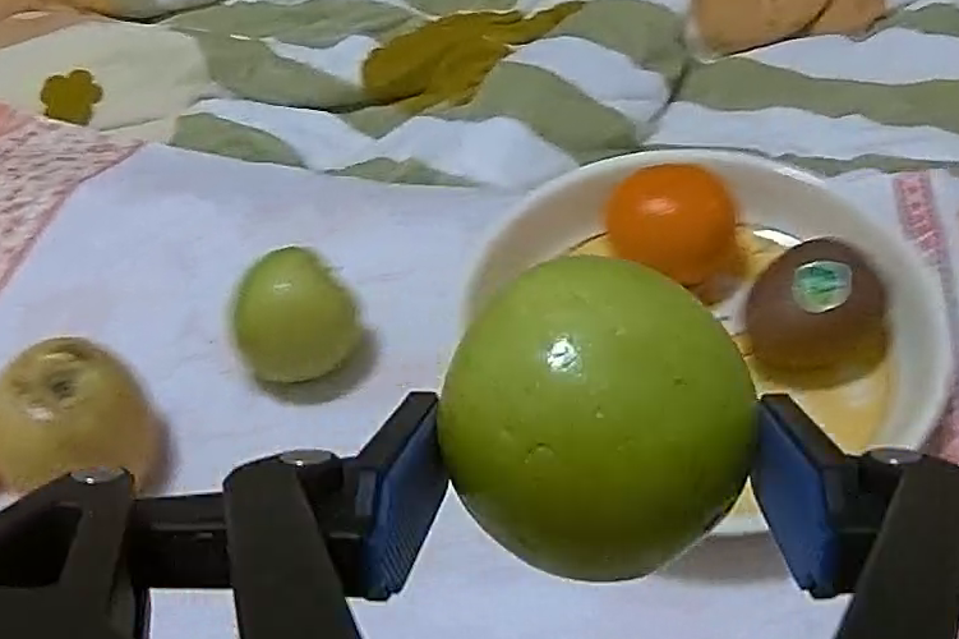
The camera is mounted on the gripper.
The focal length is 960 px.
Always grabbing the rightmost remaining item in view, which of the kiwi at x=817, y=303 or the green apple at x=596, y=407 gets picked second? The green apple
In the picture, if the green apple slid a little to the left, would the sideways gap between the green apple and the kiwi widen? Yes
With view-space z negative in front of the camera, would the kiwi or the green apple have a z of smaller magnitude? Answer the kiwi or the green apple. The green apple
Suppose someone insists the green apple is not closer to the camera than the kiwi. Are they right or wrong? Wrong
